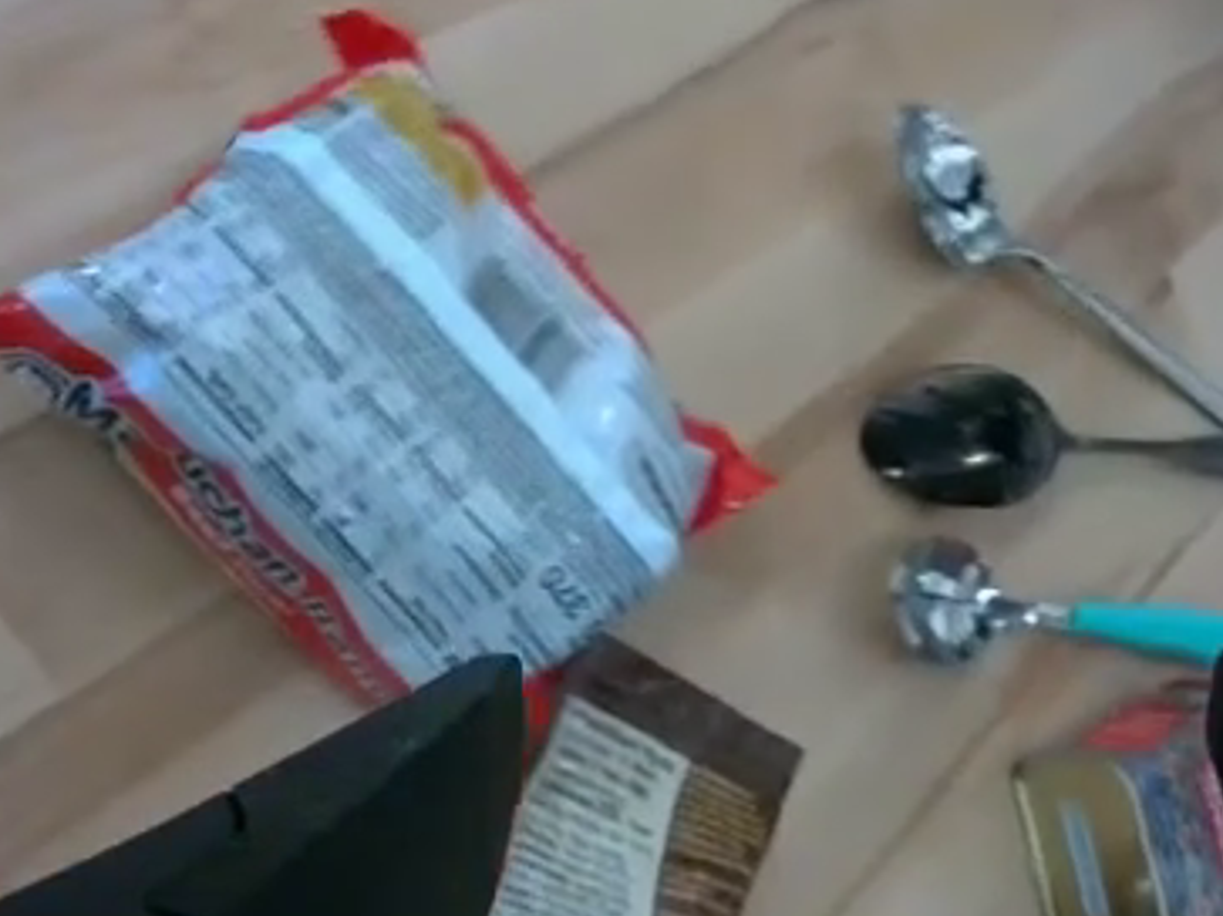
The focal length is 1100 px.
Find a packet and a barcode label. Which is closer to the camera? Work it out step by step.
Packet: pixel (341, 355), depth ≈ 20.5 cm
Barcode label: pixel (530, 324), depth ≈ 23.8 cm
Comparison: 20.5 < 23.8
Answer: packet
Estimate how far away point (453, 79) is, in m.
0.271
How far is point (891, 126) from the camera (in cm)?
34.9
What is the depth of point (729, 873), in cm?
28.5
